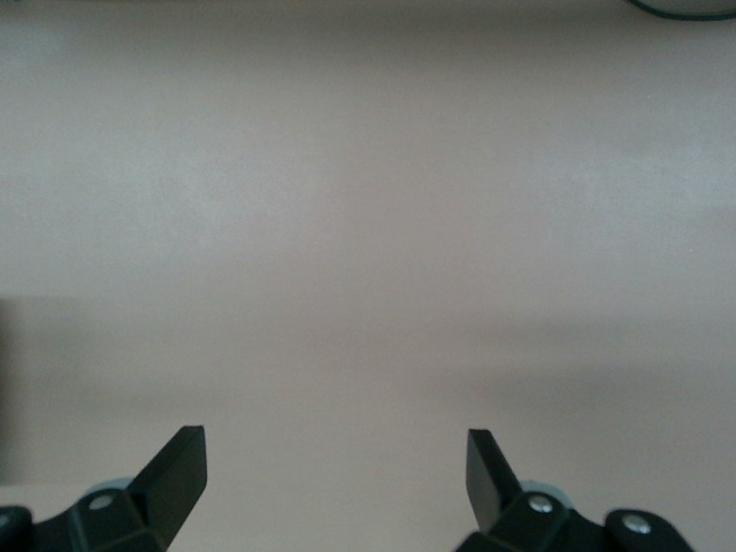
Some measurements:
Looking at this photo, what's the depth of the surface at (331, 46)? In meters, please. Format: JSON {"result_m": 0.538}
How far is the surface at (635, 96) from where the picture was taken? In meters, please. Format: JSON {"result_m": 0.534}
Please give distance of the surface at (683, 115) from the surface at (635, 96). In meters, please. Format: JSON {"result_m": 0.064}
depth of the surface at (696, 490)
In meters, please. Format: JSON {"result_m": 0.571}
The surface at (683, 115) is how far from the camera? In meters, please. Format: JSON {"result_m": 0.535}
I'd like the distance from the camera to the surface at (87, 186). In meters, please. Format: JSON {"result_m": 0.559}
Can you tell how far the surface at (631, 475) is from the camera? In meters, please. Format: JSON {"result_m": 0.571}
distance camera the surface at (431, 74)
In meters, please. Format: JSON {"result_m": 0.538}
